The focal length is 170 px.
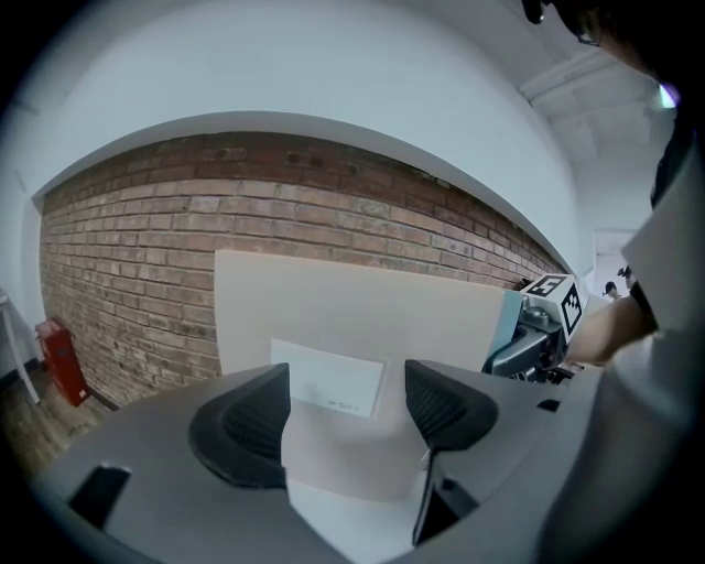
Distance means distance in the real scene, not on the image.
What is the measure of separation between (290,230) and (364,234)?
229 mm

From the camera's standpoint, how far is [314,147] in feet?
1.453

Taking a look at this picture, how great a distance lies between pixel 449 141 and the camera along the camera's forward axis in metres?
0.392

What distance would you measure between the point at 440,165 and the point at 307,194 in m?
0.434

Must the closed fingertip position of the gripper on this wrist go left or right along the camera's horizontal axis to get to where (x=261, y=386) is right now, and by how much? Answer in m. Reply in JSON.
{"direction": "left", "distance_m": 0.043}

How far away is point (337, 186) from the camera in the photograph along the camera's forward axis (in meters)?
0.481

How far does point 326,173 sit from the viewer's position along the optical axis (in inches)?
18.39

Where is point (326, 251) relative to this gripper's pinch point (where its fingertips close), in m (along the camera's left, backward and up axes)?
(0.072, -0.393, 0.147)

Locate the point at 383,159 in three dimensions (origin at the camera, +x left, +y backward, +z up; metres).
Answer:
(-0.127, -0.496, 0.429)

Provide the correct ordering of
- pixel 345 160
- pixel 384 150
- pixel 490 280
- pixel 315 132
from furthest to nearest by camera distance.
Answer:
pixel 490 280, pixel 345 160, pixel 384 150, pixel 315 132

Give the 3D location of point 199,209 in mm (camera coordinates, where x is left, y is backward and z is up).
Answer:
(461, -394, 226)

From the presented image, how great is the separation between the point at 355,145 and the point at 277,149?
24.5 cm

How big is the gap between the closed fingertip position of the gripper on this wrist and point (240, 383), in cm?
7.7

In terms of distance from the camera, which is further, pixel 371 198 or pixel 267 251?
pixel 371 198

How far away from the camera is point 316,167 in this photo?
1.501ft

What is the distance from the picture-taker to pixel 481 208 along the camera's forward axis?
0.623m

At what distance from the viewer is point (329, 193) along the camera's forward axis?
479 mm

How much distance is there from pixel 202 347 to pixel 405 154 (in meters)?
0.924

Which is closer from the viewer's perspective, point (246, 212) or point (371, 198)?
point (246, 212)

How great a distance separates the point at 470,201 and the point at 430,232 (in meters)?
0.301

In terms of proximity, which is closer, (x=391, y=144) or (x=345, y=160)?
(x=391, y=144)

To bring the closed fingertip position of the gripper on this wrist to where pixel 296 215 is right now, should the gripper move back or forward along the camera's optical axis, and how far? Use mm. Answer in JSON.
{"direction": "forward", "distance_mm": 358}

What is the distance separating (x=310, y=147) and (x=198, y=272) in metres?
0.532

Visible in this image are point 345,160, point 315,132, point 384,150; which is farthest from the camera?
point 345,160

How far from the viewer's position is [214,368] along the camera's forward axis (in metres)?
0.464

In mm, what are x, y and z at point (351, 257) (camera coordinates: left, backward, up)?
(-14, -523, 79)

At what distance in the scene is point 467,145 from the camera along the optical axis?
1.342 ft
